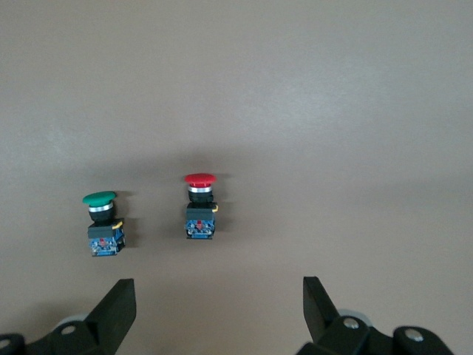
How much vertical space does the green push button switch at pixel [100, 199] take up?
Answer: 3.4 centimeters.
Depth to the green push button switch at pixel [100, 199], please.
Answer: 34.7 centimeters.
